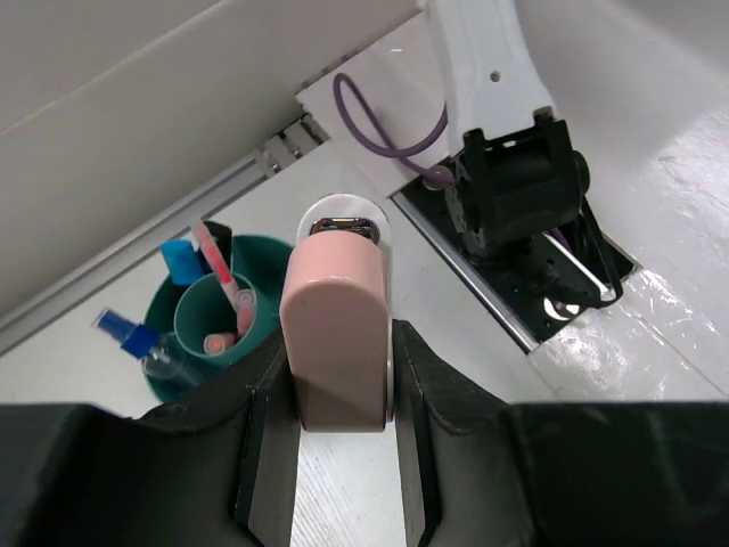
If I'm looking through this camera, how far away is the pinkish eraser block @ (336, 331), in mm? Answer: It's 94 mm away.
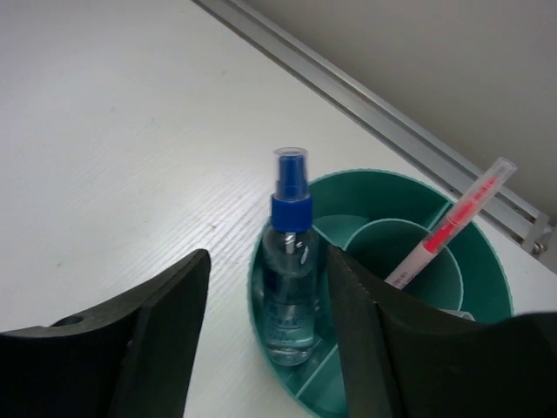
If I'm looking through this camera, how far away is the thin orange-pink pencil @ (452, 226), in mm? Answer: It's 154 mm away.
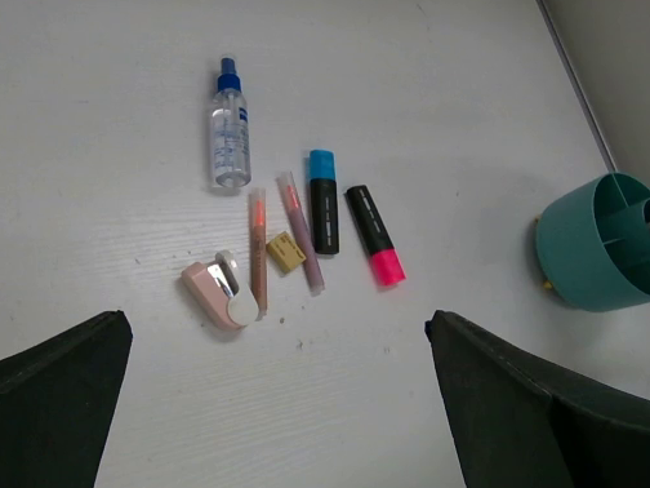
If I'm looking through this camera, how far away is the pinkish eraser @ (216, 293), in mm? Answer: It's 392 mm away.
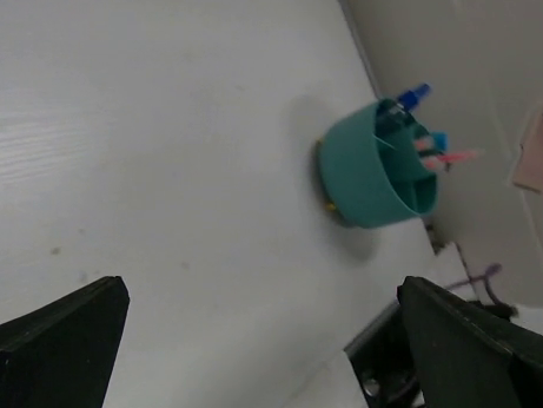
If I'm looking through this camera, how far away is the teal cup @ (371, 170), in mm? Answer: It's 507 mm away.
